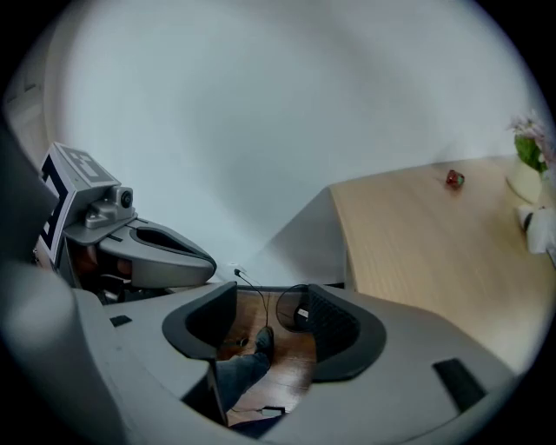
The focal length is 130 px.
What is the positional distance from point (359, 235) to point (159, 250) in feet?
0.800

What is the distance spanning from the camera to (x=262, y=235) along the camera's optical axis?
503mm

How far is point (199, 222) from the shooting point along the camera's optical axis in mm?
511

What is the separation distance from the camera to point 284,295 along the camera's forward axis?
841 millimetres

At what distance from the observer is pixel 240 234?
0.517m

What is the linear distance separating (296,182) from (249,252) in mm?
402

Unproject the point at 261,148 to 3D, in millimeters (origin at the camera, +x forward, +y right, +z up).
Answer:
(292, -43, 177)

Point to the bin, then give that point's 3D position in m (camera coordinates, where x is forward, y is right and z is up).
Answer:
[298,310], at (0.726, 0.126, -0.574)

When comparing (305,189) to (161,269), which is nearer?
(161,269)

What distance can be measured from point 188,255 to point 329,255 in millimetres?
525

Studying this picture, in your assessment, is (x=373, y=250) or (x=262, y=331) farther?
(x=262, y=331)

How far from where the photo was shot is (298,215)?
41.1 cm

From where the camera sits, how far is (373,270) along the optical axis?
0.440 feet

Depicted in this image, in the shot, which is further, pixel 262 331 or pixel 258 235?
pixel 262 331

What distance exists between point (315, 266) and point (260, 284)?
44.5 centimetres

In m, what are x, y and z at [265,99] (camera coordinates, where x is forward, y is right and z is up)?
(0.218, -0.028, 0.259)

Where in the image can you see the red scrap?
(454,178)

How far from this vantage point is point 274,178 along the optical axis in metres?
0.342

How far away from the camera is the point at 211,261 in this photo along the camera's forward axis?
116 millimetres
